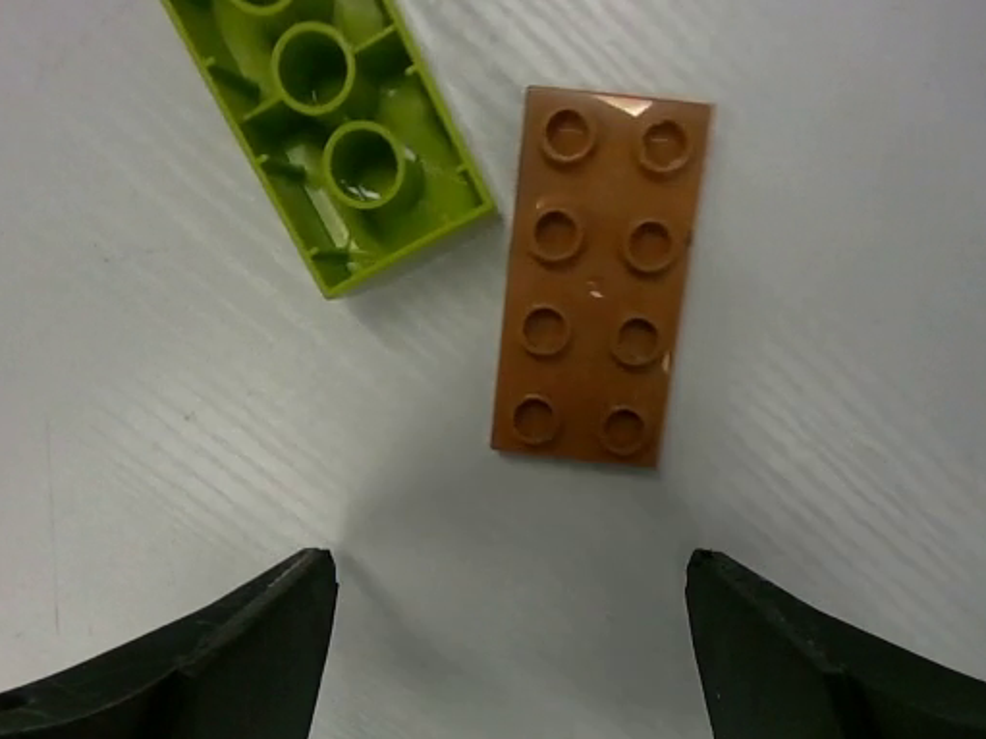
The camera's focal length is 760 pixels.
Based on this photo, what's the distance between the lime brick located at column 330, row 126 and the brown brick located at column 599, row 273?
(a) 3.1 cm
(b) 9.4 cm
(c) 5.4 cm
(c) 5.4 cm

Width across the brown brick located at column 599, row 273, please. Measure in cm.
3.1 cm.

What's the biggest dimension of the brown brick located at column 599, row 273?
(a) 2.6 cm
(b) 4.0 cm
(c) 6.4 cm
(c) 6.4 cm

